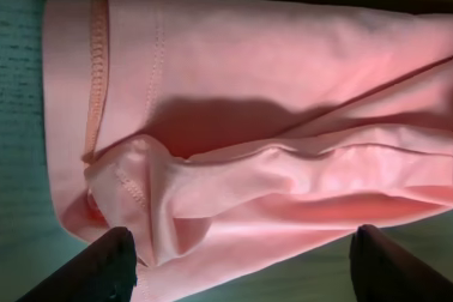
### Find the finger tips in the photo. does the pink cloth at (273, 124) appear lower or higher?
Higher

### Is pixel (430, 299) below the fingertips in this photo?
Yes

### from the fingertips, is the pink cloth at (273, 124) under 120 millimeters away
Yes

